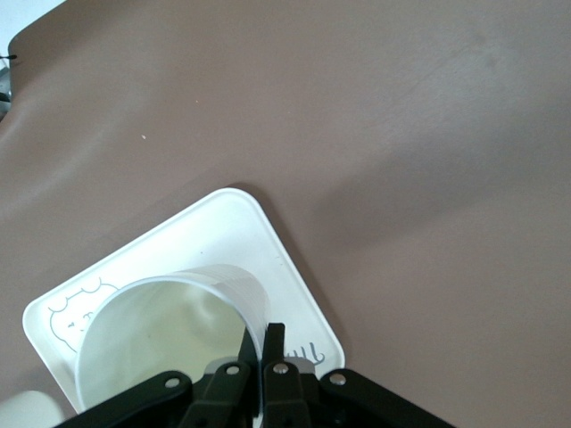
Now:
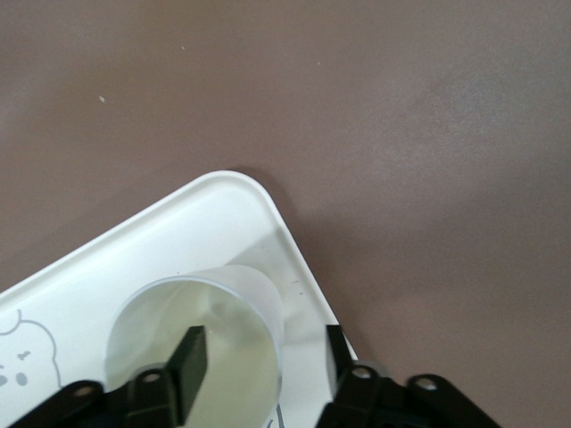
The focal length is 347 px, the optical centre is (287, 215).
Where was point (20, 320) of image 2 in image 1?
[98, 284]
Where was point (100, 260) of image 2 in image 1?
[148, 246]
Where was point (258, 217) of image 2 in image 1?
[250, 218]
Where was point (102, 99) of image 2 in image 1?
[144, 137]
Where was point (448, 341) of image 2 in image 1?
[374, 298]
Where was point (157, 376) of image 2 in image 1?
on the gripper
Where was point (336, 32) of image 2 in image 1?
[301, 93]
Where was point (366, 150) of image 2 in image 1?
[321, 174]
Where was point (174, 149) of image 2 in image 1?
[193, 172]
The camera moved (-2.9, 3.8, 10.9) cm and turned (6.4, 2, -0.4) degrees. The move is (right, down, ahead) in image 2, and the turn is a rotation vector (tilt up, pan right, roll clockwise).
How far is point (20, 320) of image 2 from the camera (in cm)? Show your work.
In image 1: (98, 284)
Lens distortion: small
Without the rotation = (98, 284) rotated by (-6.4, -2, 0.4) degrees = (75, 326)
Shift in x = 75 - 20 = 55 px
Pixels from centre = 75 - 287 = -212 px
Depth = (focal length * move right - pixels from centre * move ahead) / shift = (347 * (-2.9) - (-212) * 10.9) / 55 = (-1006.3 - (-2310.8)) / 55 = 1304.5 / 55 = 23.7 cm
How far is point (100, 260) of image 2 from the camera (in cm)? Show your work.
In image 1: (148, 246)
Lens distortion: small
Without the rotation = (148, 246) rotated by (-6.4, -2, 0.4) degrees = (131, 285)
Shift in x = 131 - 100 = 31 px
Pixels from centre = 131 - 287 = -156 px
Depth = (focal length * move right - pixels from centre * move ahead) / shift = (347 * (-2.9) - (-156) * 10.9) / 31 = (-1006.3 - (-1700.4)) / 31 = 694.1 / 31 = 22.4 cm
